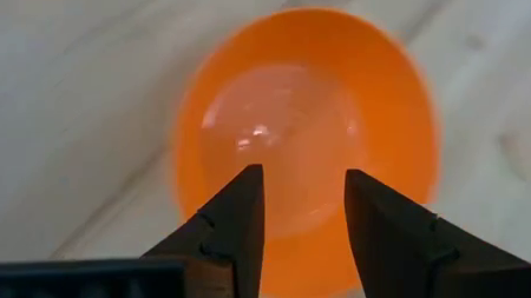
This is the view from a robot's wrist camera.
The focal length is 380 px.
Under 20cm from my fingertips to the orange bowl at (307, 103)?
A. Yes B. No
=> A
